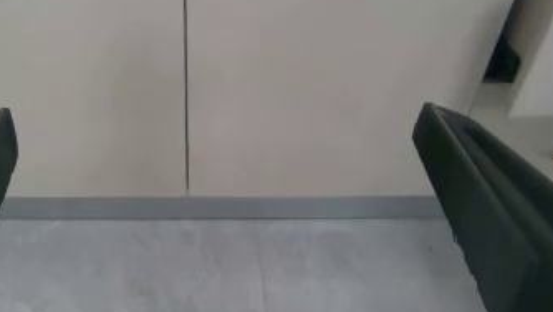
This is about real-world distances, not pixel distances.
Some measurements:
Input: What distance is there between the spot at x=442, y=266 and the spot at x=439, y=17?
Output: 45.4 centimetres
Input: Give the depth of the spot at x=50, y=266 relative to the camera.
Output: 87.0 centimetres
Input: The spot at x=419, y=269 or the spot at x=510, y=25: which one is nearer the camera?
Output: the spot at x=510, y=25
